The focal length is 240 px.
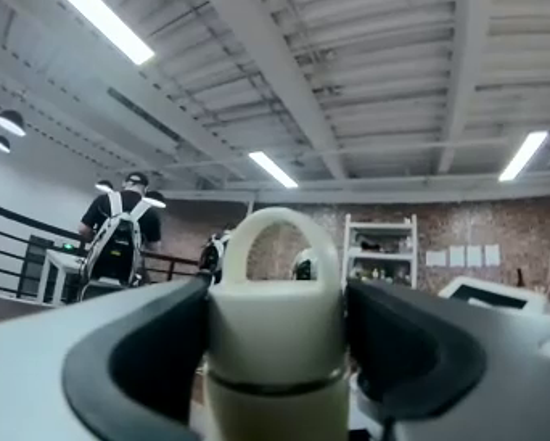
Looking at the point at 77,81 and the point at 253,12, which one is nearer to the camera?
the point at 253,12

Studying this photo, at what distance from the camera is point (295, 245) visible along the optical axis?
169.75 inches

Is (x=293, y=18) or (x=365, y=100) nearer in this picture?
(x=293, y=18)

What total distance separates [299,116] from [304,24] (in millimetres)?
893

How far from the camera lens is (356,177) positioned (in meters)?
4.00

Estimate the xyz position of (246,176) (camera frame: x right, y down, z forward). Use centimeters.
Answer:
(-52.5, -81.2, 442.0)

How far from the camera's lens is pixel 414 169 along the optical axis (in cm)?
353.8

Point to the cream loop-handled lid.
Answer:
(275, 276)

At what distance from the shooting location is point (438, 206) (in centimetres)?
340.6

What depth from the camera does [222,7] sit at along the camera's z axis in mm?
1139

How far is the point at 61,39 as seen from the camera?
1456 mm

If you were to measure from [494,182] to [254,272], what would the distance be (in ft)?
14.00

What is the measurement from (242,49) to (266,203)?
10.076ft

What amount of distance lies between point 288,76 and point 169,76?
1.47 metres

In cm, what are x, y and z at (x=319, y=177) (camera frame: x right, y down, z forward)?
(78.3, -73.7, 417.4)

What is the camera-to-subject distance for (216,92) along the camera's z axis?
2.53m

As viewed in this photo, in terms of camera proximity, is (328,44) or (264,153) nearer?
(328,44)

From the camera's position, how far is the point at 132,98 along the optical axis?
2334mm
